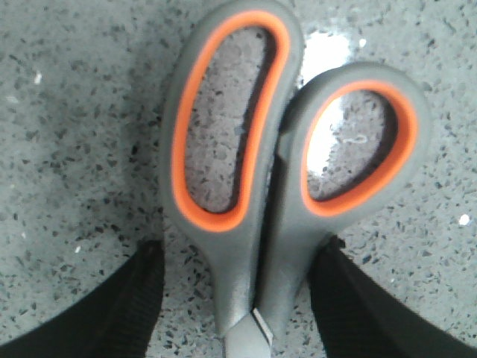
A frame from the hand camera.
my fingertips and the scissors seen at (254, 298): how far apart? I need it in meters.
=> roughly 0.014 m
